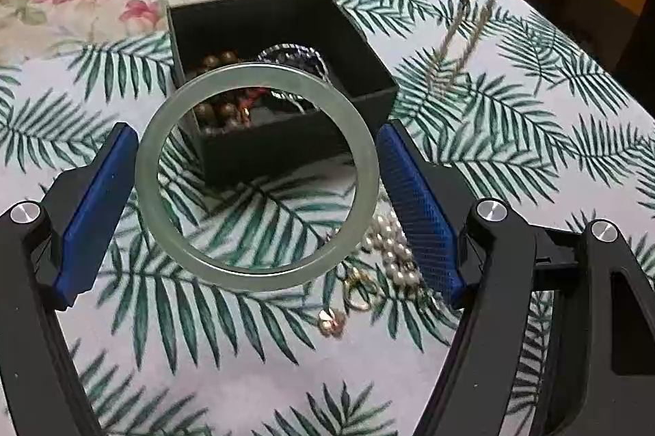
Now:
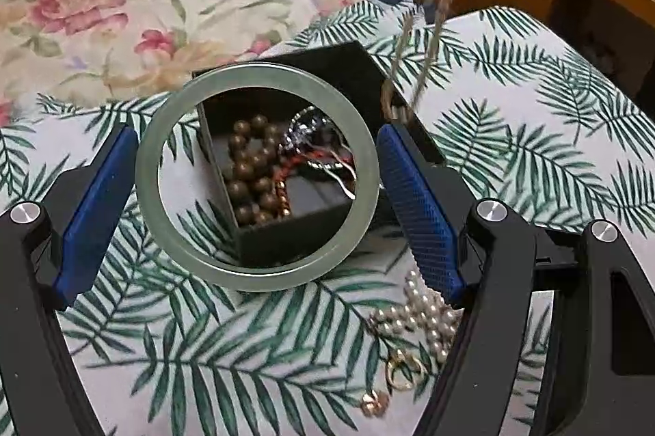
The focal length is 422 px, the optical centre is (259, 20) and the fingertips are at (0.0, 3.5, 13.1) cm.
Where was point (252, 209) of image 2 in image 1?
[217, 131]
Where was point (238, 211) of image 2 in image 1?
[204, 130]
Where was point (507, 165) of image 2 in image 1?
[466, 107]
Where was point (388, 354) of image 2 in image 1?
[345, 274]
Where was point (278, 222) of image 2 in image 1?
[236, 130]
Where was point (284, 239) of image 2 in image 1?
[244, 158]
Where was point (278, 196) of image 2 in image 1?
[242, 123]
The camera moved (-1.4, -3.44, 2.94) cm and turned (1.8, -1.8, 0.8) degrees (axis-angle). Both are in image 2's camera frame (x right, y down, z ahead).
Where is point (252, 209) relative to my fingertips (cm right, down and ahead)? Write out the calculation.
In image 1: (217, 131)
Lens distortion: too large to triangulate
Estimated depth ≈ 24.4 cm
Right of the camera ≈ -0.4 cm
Down from the camera ≈ 11.8 cm
From the fingertips = (right, down, depth) - fingertips = (-0.4, 11.8, 24.4) - (0.0, 3.5, 13.1) = (-0.4, 8.3, 11.3) cm
Would closing now pinch that exact spot? no
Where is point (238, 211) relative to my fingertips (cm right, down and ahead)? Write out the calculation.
In image 1: (204, 130)
Lens distortion: too large to triangulate
Estimated depth ≈ 23.4 cm
Right of the camera ≈ -1.2 cm
Down from the camera ≈ 11.4 cm
From the fingertips = (right, down, depth) - fingertips = (-1.2, 11.4, 23.4) - (0.0, 3.5, 13.1) = (-1.2, 7.9, 10.3) cm
Would closing now pinch that exact spot? no
